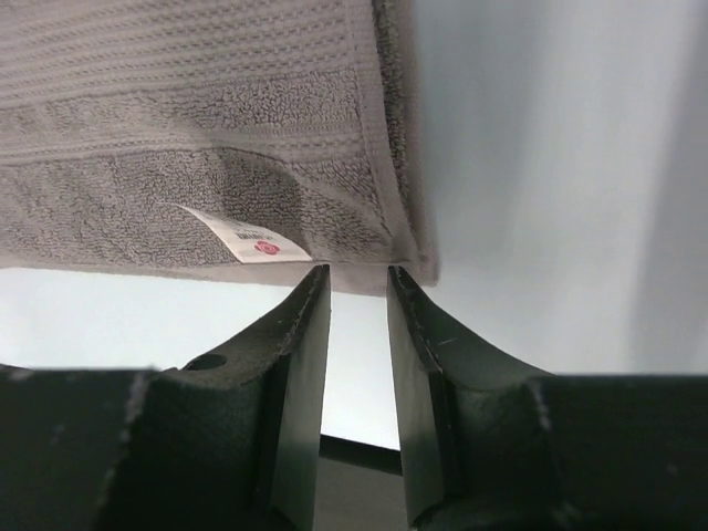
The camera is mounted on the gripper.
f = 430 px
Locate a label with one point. x=246, y=237
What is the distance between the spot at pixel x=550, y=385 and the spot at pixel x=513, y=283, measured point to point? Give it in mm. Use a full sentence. From the spot at pixel x=550, y=385 to the spot at pixel x=513, y=283 it is 127 mm.
